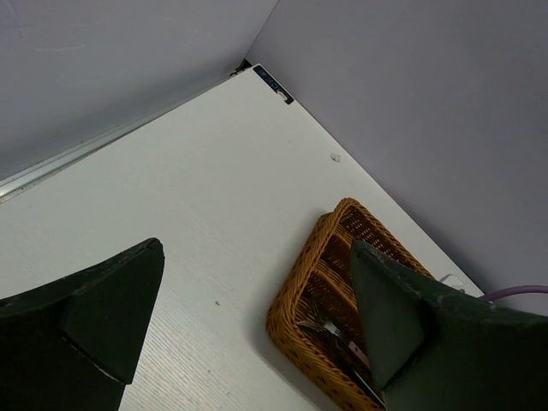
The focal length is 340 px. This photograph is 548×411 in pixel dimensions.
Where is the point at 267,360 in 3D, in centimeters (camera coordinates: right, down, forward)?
(0.0, 19.5, 42.9)

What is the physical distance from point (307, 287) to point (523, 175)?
1.606 ft

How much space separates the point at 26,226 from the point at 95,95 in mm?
179

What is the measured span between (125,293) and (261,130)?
0.561 metres

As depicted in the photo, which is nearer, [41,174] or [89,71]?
[89,71]

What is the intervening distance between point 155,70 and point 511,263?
82.7cm

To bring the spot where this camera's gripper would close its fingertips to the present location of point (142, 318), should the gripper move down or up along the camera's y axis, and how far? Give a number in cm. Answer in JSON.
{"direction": "down", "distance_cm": 2.4}

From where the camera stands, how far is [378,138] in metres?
0.727

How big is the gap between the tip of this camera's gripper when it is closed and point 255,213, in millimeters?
386

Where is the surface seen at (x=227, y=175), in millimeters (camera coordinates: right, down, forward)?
(-65, -53, 541)

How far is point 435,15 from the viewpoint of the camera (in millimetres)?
560

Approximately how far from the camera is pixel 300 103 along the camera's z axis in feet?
2.498

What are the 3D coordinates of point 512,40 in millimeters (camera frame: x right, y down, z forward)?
(393, -270, 534)

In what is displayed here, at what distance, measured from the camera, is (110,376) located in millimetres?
100

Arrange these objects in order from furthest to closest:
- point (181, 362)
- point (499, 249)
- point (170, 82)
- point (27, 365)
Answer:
1. point (499, 249)
2. point (170, 82)
3. point (181, 362)
4. point (27, 365)

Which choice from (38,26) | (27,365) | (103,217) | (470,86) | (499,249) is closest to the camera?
(27,365)

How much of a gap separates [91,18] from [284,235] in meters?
0.376

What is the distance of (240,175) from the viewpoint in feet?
1.821

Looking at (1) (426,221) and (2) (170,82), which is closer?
(2) (170,82)

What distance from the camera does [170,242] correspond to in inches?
17.12

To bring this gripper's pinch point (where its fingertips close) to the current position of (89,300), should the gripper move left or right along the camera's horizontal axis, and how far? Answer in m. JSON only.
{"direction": "left", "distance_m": 0.042}

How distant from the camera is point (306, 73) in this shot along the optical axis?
715 millimetres

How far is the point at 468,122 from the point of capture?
62.9 cm

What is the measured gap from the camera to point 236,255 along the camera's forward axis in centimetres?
47.9

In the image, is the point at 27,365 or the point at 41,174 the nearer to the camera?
the point at 27,365

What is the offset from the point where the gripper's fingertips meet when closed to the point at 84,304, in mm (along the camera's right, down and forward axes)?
(-42, 8, -64)

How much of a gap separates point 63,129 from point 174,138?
5.89 inches
